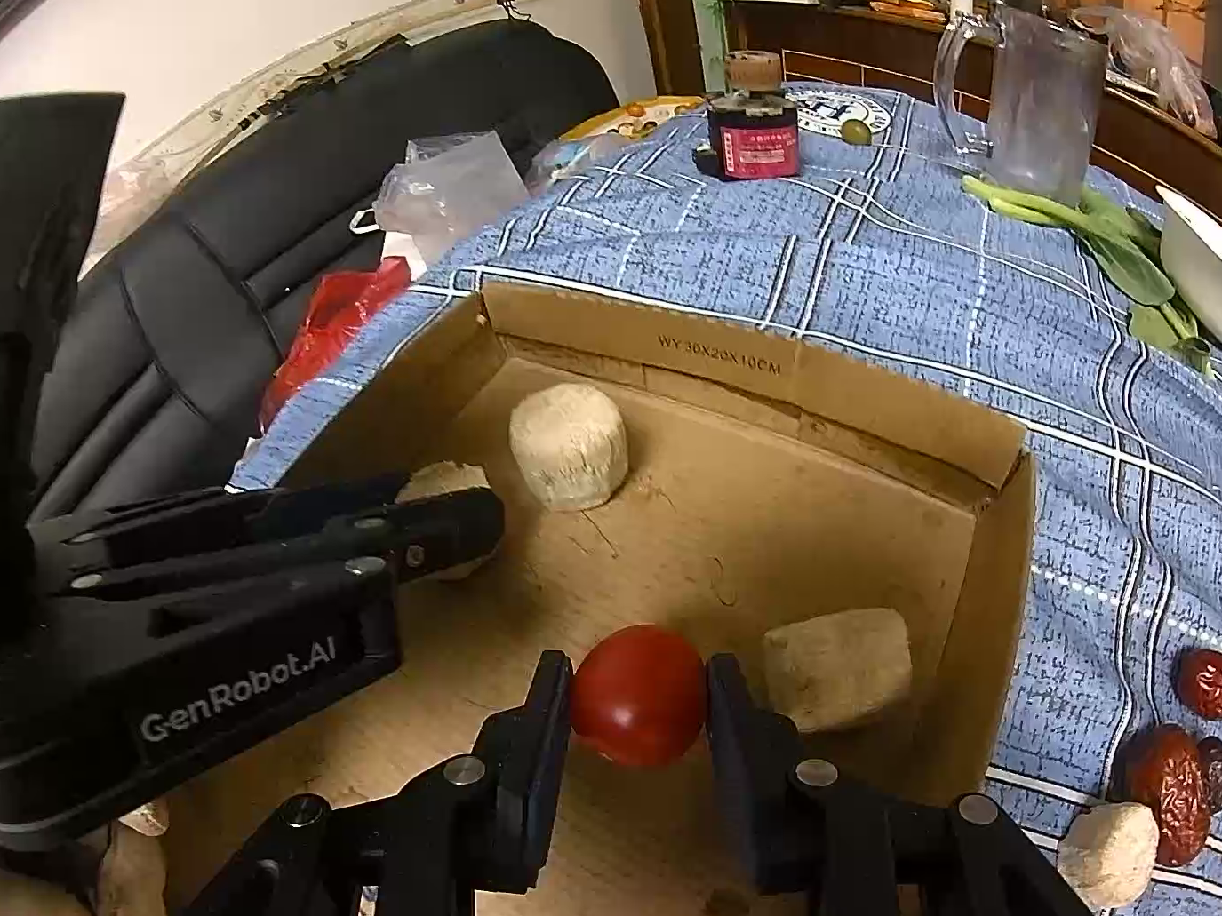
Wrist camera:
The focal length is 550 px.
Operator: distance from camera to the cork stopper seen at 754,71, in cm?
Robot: 22.6 centimetres
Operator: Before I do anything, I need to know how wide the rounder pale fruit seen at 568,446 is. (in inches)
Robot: 1.3 inches
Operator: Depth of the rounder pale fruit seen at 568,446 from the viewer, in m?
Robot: 0.152 metres
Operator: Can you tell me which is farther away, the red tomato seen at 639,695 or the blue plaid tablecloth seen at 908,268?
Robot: the blue plaid tablecloth
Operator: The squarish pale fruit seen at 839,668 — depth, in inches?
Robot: 4.4 inches
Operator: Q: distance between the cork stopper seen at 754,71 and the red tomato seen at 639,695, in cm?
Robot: 32.4 centimetres
